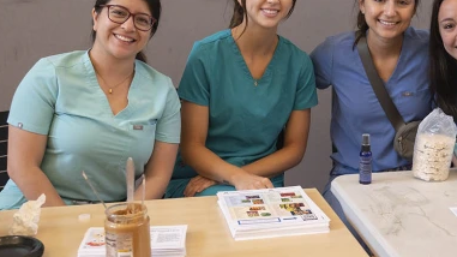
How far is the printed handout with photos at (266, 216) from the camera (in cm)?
160.0
